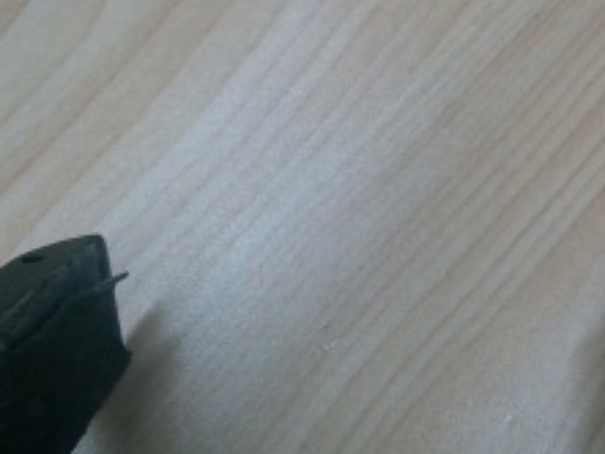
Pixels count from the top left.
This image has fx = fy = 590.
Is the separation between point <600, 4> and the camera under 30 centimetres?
yes
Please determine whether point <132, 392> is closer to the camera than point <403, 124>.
yes
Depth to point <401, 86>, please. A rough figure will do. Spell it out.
twelve centimetres
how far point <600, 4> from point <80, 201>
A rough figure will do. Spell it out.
eleven centimetres
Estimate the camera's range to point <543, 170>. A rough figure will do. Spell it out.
eleven centimetres
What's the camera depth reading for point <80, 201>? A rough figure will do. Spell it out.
eleven centimetres
